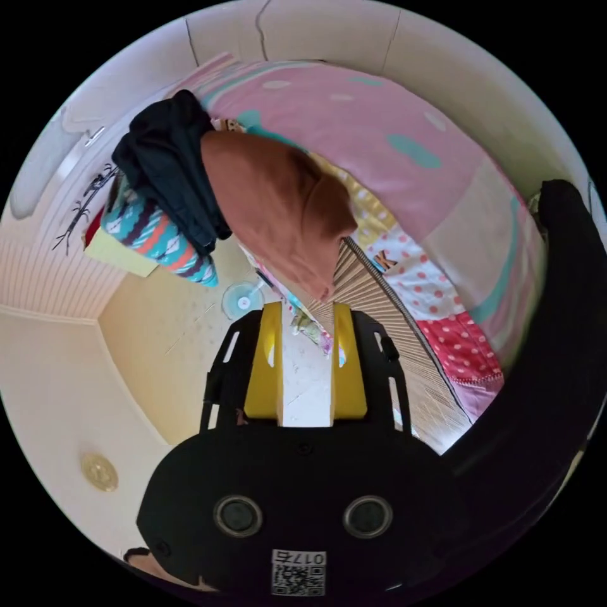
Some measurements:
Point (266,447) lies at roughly 44 millimeters from the camera.
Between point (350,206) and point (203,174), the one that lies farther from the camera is point (203,174).
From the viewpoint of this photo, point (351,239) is 211 millimeters away.
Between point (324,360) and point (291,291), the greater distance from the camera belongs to point (324,360).
